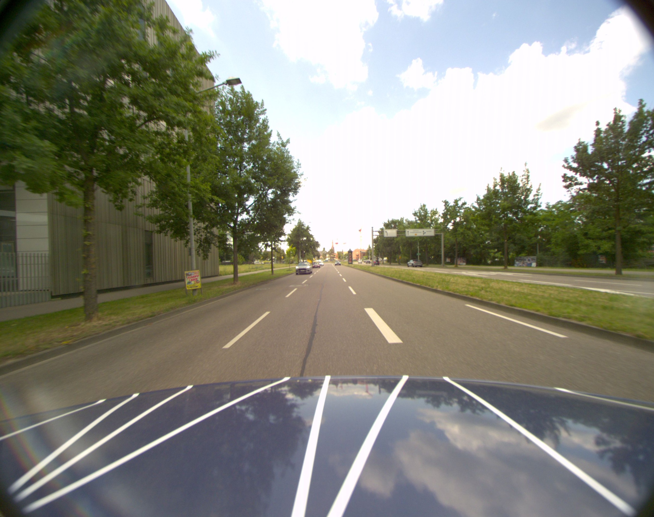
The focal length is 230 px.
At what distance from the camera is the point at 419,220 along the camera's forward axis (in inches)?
1694

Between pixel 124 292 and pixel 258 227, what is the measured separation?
944 centimetres

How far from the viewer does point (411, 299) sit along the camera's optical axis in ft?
27.8

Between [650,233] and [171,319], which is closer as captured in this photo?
[171,319]

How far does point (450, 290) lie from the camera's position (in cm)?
872

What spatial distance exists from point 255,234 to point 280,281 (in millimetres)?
4876

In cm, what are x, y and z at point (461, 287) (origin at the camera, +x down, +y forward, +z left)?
(105, 930, -539)

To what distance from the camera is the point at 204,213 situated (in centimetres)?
1207

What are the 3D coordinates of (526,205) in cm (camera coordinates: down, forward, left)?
(-552, 2266, -1961)

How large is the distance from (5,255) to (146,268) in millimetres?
7670

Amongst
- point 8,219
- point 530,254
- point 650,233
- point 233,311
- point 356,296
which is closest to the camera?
point 233,311

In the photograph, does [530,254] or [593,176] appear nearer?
[593,176]

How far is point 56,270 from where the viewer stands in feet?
36.3

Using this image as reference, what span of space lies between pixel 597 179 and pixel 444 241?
2721cm

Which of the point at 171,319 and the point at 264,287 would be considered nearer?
the point at 171,319

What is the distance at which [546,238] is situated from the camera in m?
34.1

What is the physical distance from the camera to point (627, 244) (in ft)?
80.5

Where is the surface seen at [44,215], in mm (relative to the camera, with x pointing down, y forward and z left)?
(-2149, 10802, 13368)

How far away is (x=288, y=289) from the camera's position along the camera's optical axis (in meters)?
13.6

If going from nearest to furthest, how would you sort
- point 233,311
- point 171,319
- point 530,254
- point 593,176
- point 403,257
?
point 171,319 → point 233,311 → point 593,176 → point 530,254 → point 403,257

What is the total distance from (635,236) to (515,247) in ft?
40.8

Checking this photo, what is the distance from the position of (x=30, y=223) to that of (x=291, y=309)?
13.5 m

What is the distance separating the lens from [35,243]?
1083 cm
